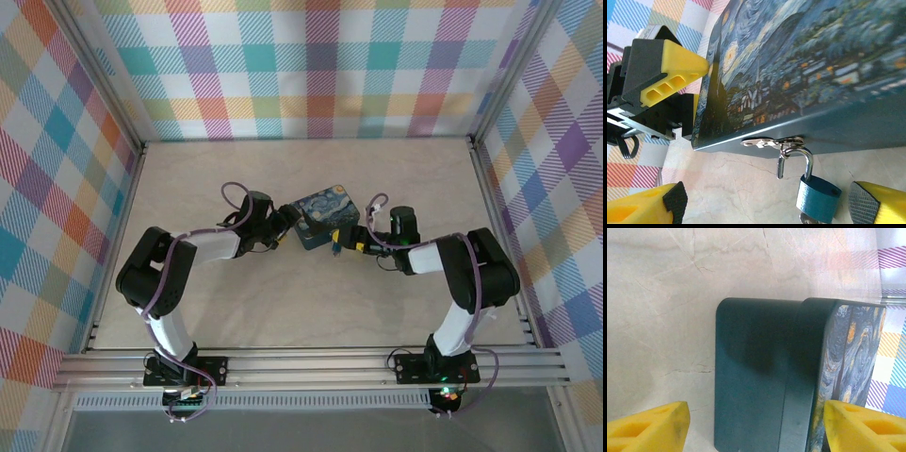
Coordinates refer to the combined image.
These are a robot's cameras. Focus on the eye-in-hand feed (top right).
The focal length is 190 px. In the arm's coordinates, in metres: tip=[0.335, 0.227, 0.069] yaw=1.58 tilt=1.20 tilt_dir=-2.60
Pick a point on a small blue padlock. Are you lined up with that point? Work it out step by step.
Small blue padlock: pixel (819, 198)
Spot straight below the gripper: (821, 197)
Offset right in the image ~ -0.001 m
Offset up in the image ~ -0.001 m
Image right, in the arm's axes = (cos(yaw), sin(yaw)) = (cos(1.58), sin(1.58)) = (-0.009, 1.000)
Image up, in the arm's axes = (-sin(yaw), cos(yaw)) = (-1.000, -0.009)
Move = offset right * image right + offset up * image up = -0.001 * (-0.009, 1.000) + (-0.001) * (-1.000, -0.009) = (0.001, -0.001) m
Target = tip + move = (0.335, 0.227) + (0.001, -0.001) = (0.336, 0.226) m
Distance to move = sqrt(0.001**2 + (-0.001)**2) = 0.001 m
Lined up (within 0.02 m)? 0.001 < 0.02, so yes
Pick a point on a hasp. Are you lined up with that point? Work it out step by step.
Hasp: pixel (770, 144)
Spot straight below the gripper: (821, 197)
Offset right in the image ~ 0.005 m (measured parallel to the ground, though from here the point appears left of the landing spot)
Offset up in the image ~ 0.023 m
Image right, in the arm's axes = (cos(yaw), sin(yaw)) = (cos(1.58), sin(1.58)) = (-0.009, 1.000)
Image up, in the arm's axes = (-sin(yaw), cos(yaw)) = (-1.000, -0.009)
Move = offset right * image right + offset up * image up = 0.005 * (-0.009, 1.000) + 0.023 * (-1.000, -0.009) = (-0.023, 0.005) m
Target = tip + move = (0.335, 0.227) + (-0.023, 0.005) = (0.312, 0.232) m
Distance to move = sqrt((-0.023)**2 + 0.005**2) = 0.024 m
Lined up (within 0.02 m)? 0.024 >= 0.02, so no
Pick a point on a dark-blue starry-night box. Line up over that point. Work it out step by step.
Dark-blue starry-night box: pixel (814, 59)
Spot straight below the gripper: (821, 197)
Offset right in the image ~ 0.048 m (measured parallel to the ground, though from here the point appears left of the landing spot)
Offset up in the image ~ 0.038 m
Image right, in the arm's axes = (cos(yaw), sin(yaw)) = (cos(1.58), sin(1.58)) = (-0.009, 1.000)
Image up, in the arm's axes = (-sin(yaw), cos(yaw)) = (-1.000, -0.009)
Move = offset right * image right + offset up * image up = 0.048 * (-0.009, 1.000) + 0.038 * (-1.000, -0.009) = (-0.038, 0.048) m
Target = tip + move = (0.335, 0.227) + (-0.038, 0.048) = (0.297, 0.275) m
Distance to move = sqrt((-0.038)**2 + 0.048**2) = 0.061 m
Already lined up (within 0.02 m)? 0.061 >= 0.02, so no
